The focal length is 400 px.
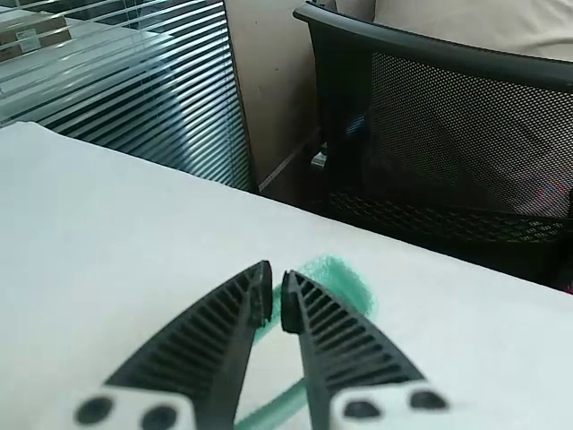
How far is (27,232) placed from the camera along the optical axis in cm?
39.8

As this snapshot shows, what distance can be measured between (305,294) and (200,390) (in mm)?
49

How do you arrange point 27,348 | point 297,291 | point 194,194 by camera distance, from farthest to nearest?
1. point 194,194
2. point 27,348
3. point 297,291

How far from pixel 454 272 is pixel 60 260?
0.369 meters

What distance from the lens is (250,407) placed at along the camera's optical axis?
0.289 m

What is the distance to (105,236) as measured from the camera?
1.307 feet

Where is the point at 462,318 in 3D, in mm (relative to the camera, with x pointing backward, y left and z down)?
(-350, -145, 89)

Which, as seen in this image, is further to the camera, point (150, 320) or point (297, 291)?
point (150, 320)

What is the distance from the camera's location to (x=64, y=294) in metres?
0.350

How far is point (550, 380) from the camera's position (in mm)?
316

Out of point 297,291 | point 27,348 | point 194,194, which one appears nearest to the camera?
point 297,291

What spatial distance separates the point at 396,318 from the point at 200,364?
11.17 inches

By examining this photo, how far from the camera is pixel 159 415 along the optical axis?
0.073 meters

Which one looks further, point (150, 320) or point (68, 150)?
point (68, 150)

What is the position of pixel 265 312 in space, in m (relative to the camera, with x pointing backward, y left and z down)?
(-0.130, 0.010, 0.031)

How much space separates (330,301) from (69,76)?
808 mm

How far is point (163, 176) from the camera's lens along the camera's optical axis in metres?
0.466

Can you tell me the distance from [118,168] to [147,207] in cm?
7.9

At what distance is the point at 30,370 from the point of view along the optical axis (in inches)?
11.92

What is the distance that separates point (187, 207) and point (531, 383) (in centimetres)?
34.9

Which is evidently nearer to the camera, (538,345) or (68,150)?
(538,345)

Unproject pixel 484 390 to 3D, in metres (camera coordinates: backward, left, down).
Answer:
(-0.308, -0.144, 0.133)

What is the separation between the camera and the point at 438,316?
0.350 meters
